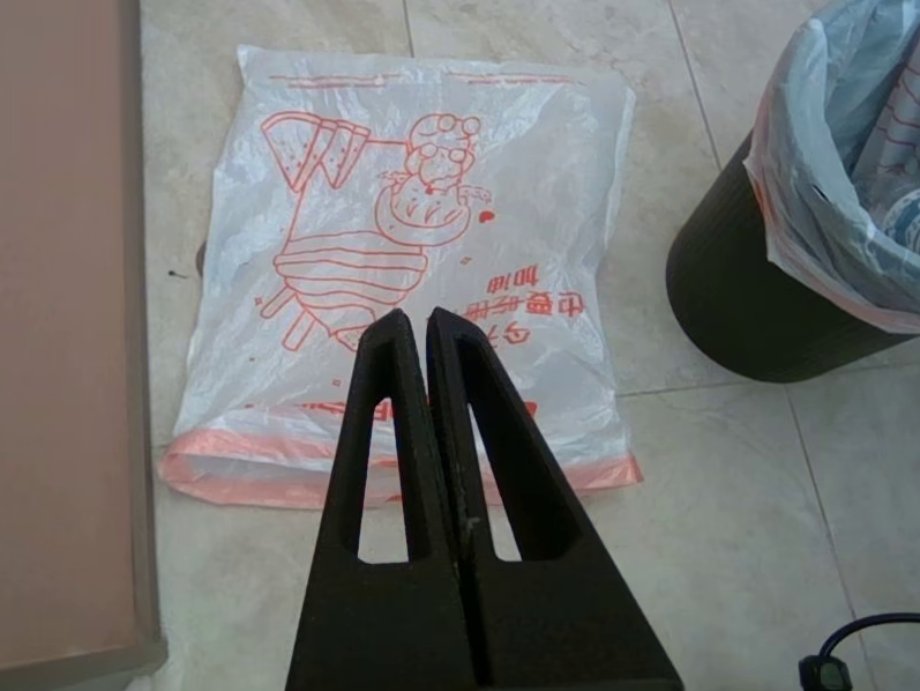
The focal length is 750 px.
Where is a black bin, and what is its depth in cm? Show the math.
Location: (756, 312)
Opposite edges: (694, 209), (828, 371)
Size in pixels = sqrt((828 - 694)^2 + (371 - 209)^2) = 210 px
True size ≈ 18.7 cm
Distance = focal length * true size / size in pixels = 750 * 18.7 / 210 = 66.8 cm
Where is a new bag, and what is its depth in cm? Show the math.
Location: (403, 230)
Opposite edges: (204, 273), (598, 298)
Size in pixels = sqrt((598 - 204)^2 + (298 - 273)^2) = 395 px
True size ≈ 35.8 cm
Distance = focal length * true size / size in pixels = 750 * 35.8 / 395 = 68.0 cm
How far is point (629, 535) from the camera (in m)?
0.67
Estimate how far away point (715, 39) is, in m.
0.87
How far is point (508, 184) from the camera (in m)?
0.72
